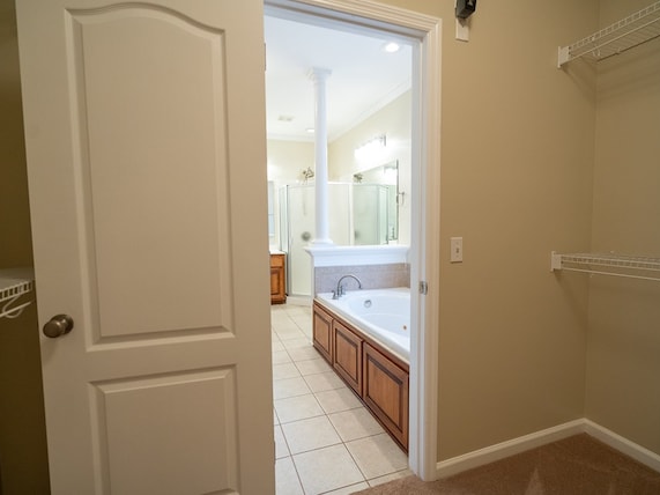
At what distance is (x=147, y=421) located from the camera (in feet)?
3.54

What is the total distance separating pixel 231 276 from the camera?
1117mm

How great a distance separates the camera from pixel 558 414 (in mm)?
1815

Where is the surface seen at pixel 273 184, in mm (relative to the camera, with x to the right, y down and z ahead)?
(-1022, -1143, 5760)

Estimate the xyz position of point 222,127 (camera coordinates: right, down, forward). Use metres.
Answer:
(-0.36, -0.40, 1.08)

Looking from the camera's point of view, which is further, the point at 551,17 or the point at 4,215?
the point at 551,17

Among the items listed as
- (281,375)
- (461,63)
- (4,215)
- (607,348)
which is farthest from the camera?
(281,375)

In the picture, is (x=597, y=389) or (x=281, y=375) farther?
(x=281, y=375)

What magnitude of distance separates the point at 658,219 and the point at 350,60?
103 inches

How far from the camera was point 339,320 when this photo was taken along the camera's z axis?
8.54 ft

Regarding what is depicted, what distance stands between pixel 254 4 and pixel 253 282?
3.10ft

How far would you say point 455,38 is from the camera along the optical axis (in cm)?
144

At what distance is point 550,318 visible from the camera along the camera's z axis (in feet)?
5.70

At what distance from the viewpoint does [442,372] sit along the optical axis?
1.53 metres

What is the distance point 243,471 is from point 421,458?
34.4 inches

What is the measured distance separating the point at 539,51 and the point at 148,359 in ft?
7.31

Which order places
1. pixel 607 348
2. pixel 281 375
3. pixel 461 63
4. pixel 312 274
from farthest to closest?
1. pixel 312 274
2. pixel 281 375
3. pixel 607 348
4. pixel 461 63

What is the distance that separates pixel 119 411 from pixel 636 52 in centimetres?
276

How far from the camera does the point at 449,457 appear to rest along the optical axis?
158 centimetres

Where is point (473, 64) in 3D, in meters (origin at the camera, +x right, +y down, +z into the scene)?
(0.67, -0.86, 1.48)

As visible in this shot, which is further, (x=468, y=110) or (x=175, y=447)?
(x=468, y=110)

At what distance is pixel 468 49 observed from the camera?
1.46 metres

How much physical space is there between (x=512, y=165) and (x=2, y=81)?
209 centimetres
